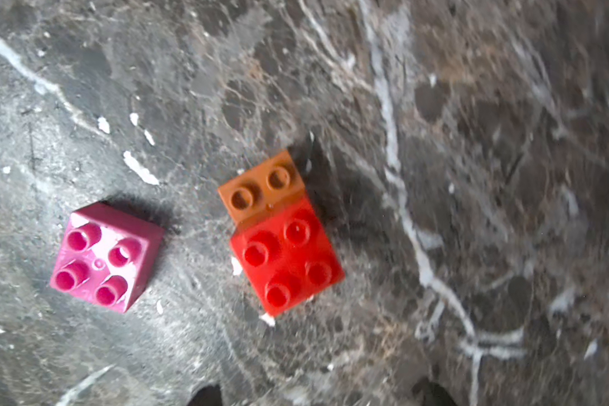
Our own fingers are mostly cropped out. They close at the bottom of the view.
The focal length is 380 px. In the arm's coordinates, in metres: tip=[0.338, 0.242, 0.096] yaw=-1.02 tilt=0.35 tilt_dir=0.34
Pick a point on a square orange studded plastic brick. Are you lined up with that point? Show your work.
Square orange studded plastic brick: pixel (269, 187)
Where the gripper would land: (302, 282)
Error right in the image ≈ -0.015 m
Error up in the image ≈ 0.044 m
Image right, in the arm's axes = (cos(yaw), sin(yaw)) = (cos(-1.02), sin(-1.02)) = (0.523, -0.852)
Image up, in the arm's axes = (-sin(yaw), cos(yaw)) = (0.852, 0.523)
Move = error right × image right + error up × image up = -0.015 × (0.523, -0.852) + 0.044 × (0.852, 0.523) = (0.030, 0.036) m
New position = tip + move = (0.338, 0.242) + (0.030, 0.036) = (0.368, 0.278) m
Length of the move = √(0.030² + 0.036²) = 0.047 m
Lined up (within 0.02 m)? 0.047 ≥ 0.02, so no
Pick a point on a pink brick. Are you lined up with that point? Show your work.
Pink brick: pixel (109, 249)
Where the gripper would land: (302, 282)
Error right in the image ≈ -0.079 m
Error up in the image ≈ 0.020 m
Image right, in the arm's axes = (cos(yaw), sin(yaw)) = (cos(-1.02), sin(-1.02)) = (0.523, -0.852)
Image up, in the arm's axes = (-sin(yaw), cos(yaw)) = (0.852, 0.523)
Move = error right × image right + error up × image up = -0.079 × (0.523, -0.852) + 0.020 × (0.852, 0.523) = (-0.024, 0.078) m
New position = tip + move = (0.338, 0.242) + (-0.024, 0.078) = (0.314, 0.320) m
Length of the move = √((-0.024)² + 0.078²) = 0.082 m
Lined up (within 0.02 m)? 0.082 ≥ 0.02, so no
